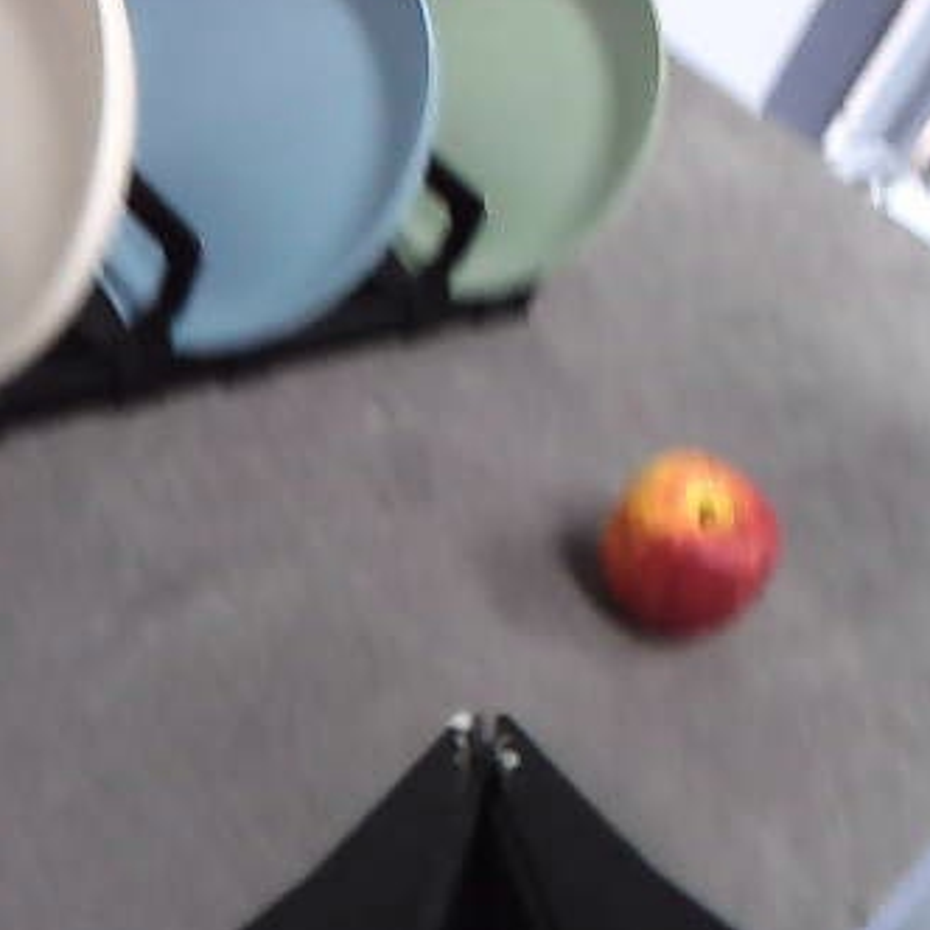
Need depth of the apple from the camera.
about 506 millimetres
the apple, width
about 66 millimetres
